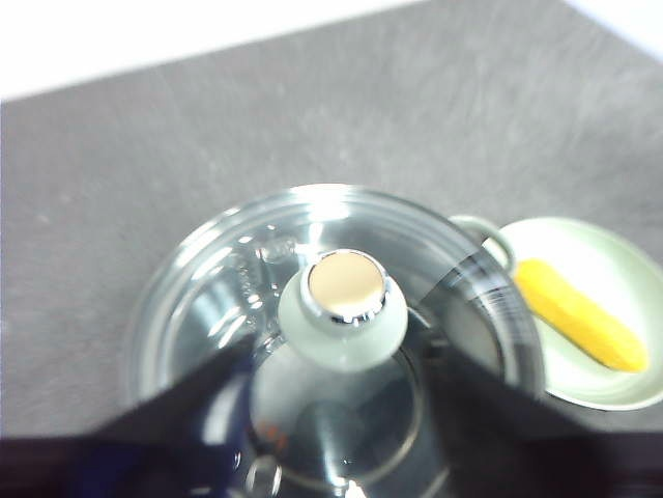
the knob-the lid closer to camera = the knob
